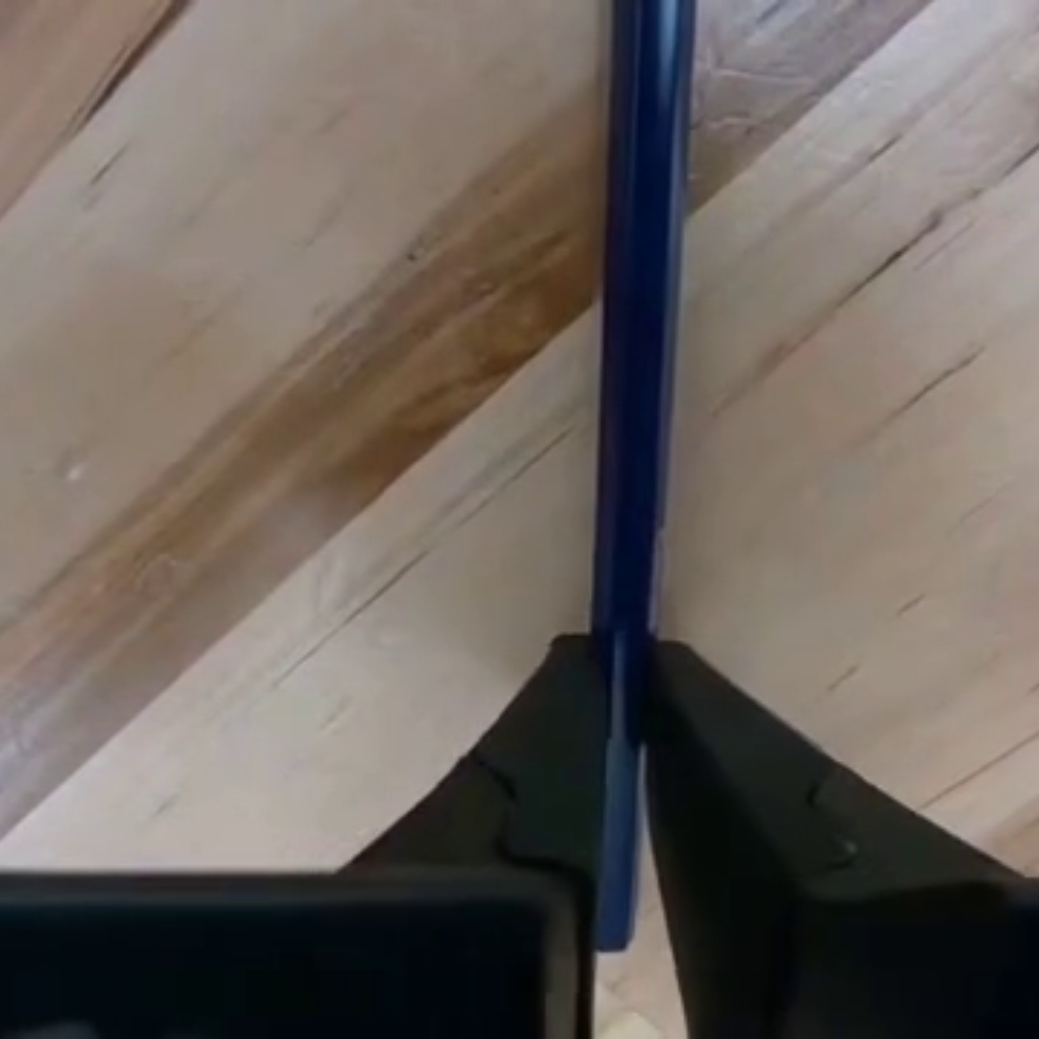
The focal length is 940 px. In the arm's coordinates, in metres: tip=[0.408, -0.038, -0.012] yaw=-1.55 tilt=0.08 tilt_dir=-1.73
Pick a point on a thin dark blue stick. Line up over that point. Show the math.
Thin dark blue stick: at (650, 62)
Where the gripper would land: (637, 688)
Offset right in the image ≈ -0.001 m
Offset up in the image ≈ 0.066 m
Image right, in the arm's axes = (cos(yaw), sin(yaw)) = (cos(-1.55), sin(-1.55)) = (0.021, -1.000)
Image up, in the arm's axes = (-sin(yaw), cos(yaw)) = (1.000, 0.021)
Move = offset right · image right + offset up · image up = -0.001 · (0.021, -1.000) + 0.066 · (1.000, 0.021) = (0.066, 0.002) m
Goal = tip + move = (0.408, -0.038) + (0.066, 0.002) = (0.474, -0.036) m
Distance to move = √(0.066² + 0.002²) = 0.066 m
Lined up already (within 0.02 m)? 0.066 ≥ 0.02, so no
